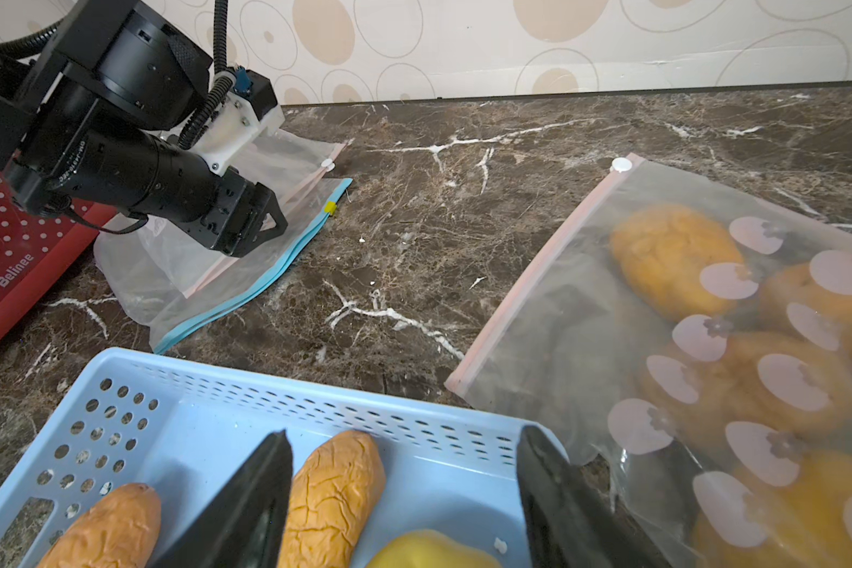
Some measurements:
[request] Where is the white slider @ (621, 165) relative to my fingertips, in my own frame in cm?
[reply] 18.9 to the right, then 0.0 up, then 25.3 forward
